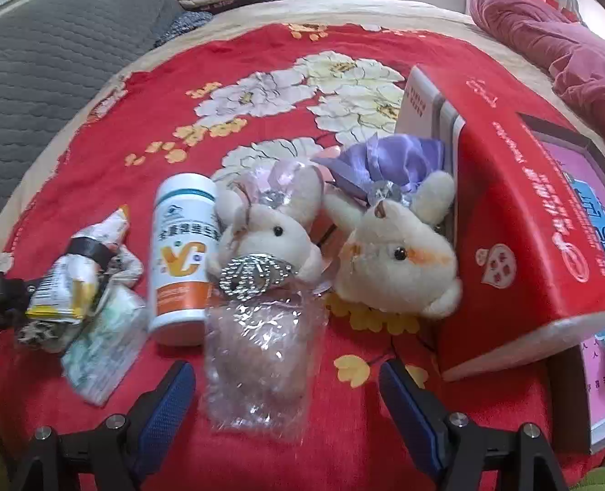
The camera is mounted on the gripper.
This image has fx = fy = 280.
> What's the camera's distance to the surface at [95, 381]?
~11.6 centimetres
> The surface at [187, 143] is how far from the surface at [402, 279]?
~26.1 centimetres
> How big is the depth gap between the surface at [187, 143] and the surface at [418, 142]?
~14.2 centimetres
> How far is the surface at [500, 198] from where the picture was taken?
~8.7 centimetres
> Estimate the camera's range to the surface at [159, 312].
~12.4 centimetres
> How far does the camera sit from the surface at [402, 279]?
~10.8 centimetres
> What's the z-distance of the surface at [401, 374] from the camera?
~9.4 centimetres
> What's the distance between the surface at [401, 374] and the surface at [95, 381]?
~16.4 centimetres
